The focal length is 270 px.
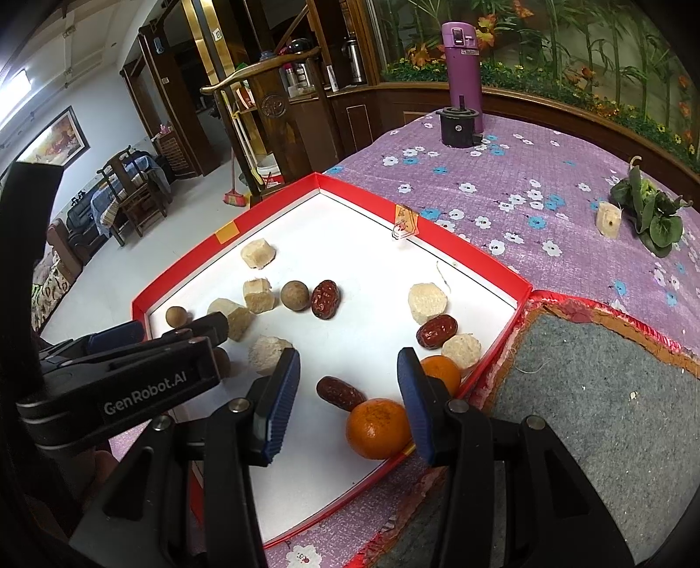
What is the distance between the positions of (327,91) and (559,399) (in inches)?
62.38

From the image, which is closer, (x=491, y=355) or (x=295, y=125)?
(x=491, y=355)

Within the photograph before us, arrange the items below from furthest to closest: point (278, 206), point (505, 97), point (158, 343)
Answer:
point (505, 97) → point (278, 206) → point (158, 343)

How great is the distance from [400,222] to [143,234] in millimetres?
3226

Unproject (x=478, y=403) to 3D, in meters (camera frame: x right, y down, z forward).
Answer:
(0.077, 0.067, 0.134)

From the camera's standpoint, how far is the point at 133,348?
0.087 meters

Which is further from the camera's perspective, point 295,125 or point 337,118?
point 337,118

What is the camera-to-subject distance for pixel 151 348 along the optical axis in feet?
0.294

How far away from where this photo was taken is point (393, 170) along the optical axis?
1.137 ft

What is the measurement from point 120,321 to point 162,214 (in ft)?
5.181

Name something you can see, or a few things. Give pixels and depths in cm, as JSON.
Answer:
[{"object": "red date", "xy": [340, 393], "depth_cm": 14.8}, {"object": "mandarin", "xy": [377, 427], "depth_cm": 11.6}]

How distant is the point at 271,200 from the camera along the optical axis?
0.280 meters

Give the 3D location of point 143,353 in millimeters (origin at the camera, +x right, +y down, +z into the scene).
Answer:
(-81, 26, 82)

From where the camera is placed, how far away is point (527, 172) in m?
0.291

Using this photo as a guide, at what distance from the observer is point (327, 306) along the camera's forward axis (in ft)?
0.619

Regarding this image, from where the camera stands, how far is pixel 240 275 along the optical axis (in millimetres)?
246

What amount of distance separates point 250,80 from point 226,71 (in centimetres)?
113.3

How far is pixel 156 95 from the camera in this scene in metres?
2.599
